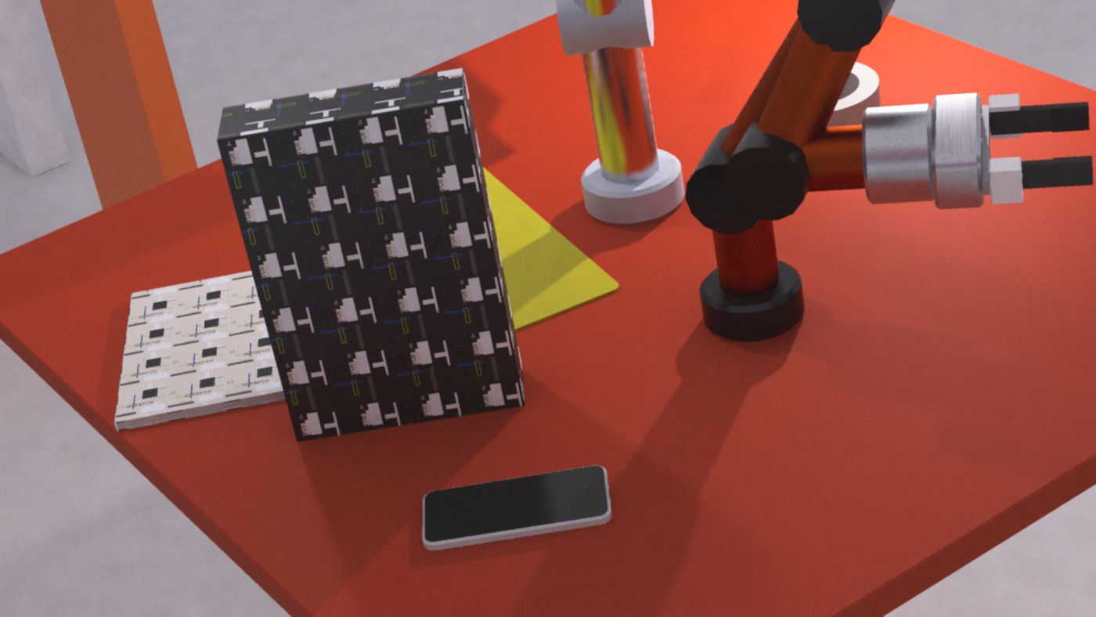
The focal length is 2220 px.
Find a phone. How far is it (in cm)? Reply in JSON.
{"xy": [516, 508], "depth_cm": 167.8}
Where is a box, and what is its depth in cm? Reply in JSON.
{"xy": [374, 254], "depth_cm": 173.0}
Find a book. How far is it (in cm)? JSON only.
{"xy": [196, 352], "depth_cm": 194.9}
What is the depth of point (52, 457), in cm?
349.0
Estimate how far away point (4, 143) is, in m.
4.434
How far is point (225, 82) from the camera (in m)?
4.614
